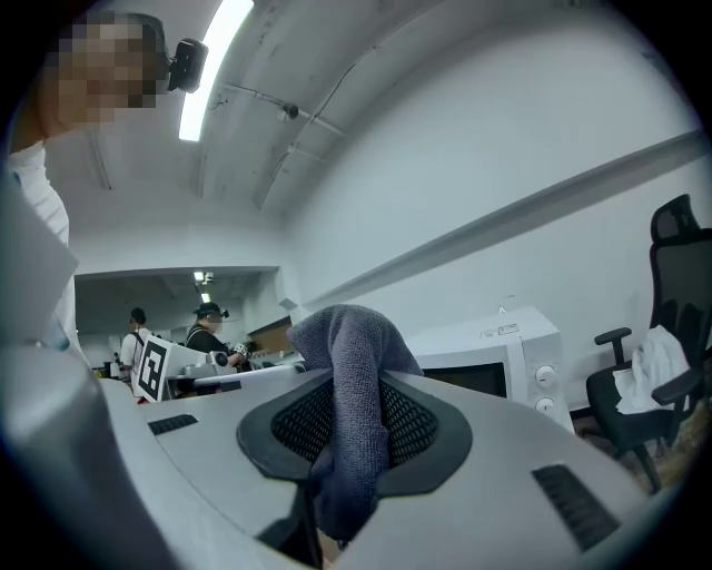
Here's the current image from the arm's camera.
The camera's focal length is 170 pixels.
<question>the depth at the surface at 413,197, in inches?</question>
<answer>43.6 in, roughly.</answer>
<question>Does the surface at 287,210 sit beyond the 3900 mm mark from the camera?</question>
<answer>No.</answer>
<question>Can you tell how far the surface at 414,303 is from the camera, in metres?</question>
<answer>Around 1.324 m.</answer>
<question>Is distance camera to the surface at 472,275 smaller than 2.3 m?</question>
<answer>Yes.</answer>
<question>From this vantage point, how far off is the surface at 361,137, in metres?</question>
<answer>Maybe 1.390 m.</answer>
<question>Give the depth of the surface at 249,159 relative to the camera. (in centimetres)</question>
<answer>171.5 cm from the camera.</answer>
